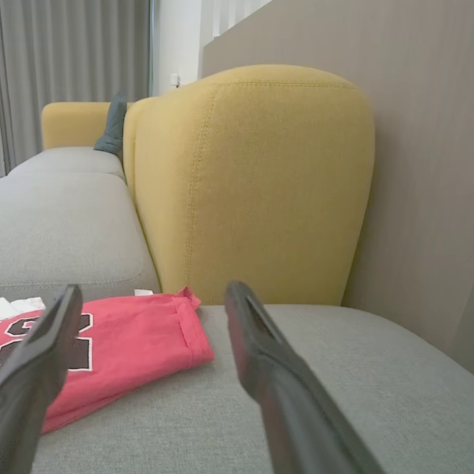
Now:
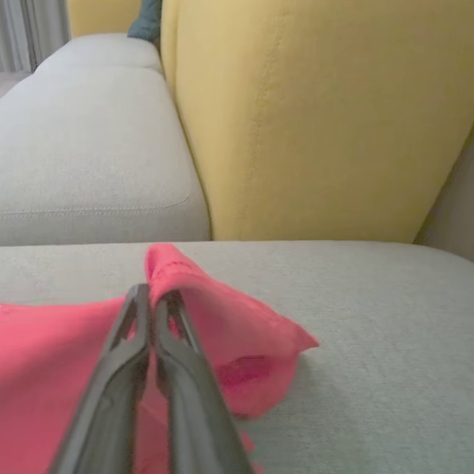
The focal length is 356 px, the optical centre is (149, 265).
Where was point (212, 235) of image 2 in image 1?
hidden
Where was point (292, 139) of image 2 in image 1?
[221, 220]
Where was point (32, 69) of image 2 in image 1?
[6, 174]
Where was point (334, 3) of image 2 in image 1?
[241, 118]
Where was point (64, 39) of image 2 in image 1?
[37, 150]
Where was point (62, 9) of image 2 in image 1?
[37, 126]
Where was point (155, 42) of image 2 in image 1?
[118, 154]
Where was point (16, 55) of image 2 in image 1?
out of view
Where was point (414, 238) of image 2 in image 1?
[340, 305]
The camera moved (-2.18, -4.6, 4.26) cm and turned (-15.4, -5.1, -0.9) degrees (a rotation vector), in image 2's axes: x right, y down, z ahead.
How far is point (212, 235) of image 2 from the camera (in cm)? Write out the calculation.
Match in image 1: hidden, so can't triangulate
Depth ≈ 63.0 cm
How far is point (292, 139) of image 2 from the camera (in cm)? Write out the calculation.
Match in image 1: (221, 220)
Lens distortion: small
Without the rotation = (221, 220) rotated by (15.4, 5.1, 0.9) degrees = (263, 116)
Disparity in x = 263 - 292 = -29 px
Pixels from centre = 263 - 149 = 114 px
Depth = (focal length · move right - pixels from centre · move ahead) / disparity = (356 · (-2.18) - 114 · 4.26) / (-29) = (-776.08 - 485.64) / (-29) = -1261.72 / (-29) = 43.5 cm
